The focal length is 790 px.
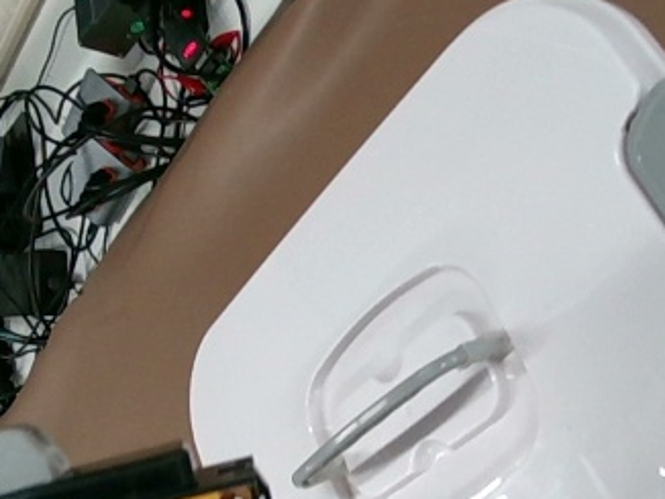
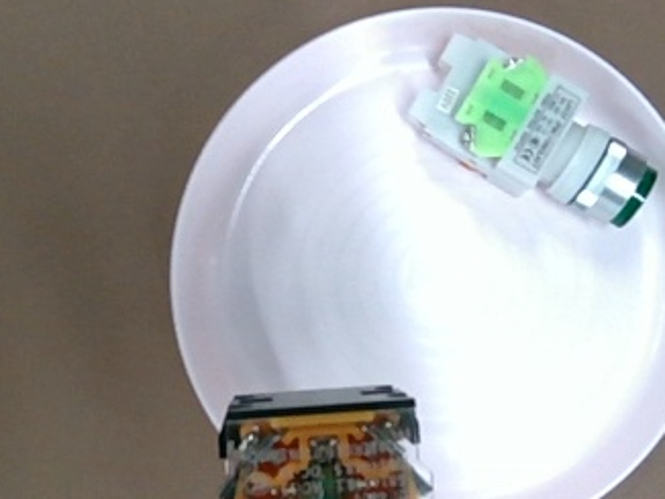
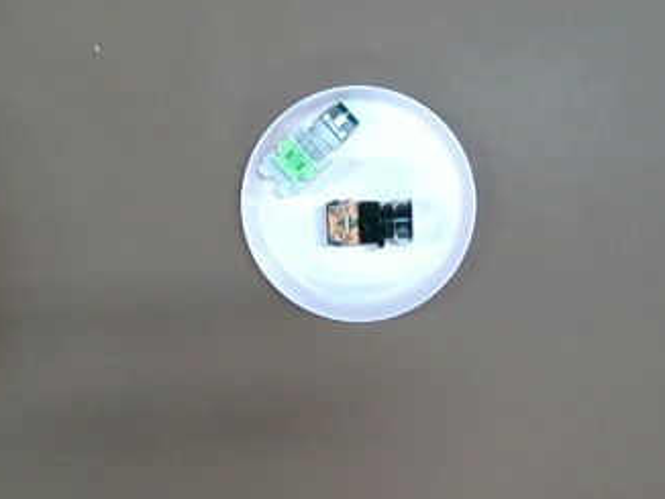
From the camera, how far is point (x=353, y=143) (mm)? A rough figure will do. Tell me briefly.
From the lens, point (x=353, y=143) is about 634 mm away.
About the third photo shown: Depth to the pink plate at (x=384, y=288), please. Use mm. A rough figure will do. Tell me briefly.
The depth of the pink plate at (x=384, y=288) is 641 mm.
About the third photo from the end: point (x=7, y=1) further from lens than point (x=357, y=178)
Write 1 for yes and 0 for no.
1
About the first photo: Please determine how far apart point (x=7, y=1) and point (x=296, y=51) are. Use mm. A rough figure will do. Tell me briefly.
From point (x=7, y=1) to point (x=296, y=51) it is 717 mm.
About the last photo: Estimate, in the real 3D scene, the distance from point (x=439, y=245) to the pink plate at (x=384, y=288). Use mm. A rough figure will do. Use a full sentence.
The vector from point (x=439, y=245) to the pink plate at (x=384, y=288) has a length of 56 mm.
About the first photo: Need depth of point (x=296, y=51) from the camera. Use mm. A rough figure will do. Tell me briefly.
The depth at point (x=296, y=51) is 635 mm.
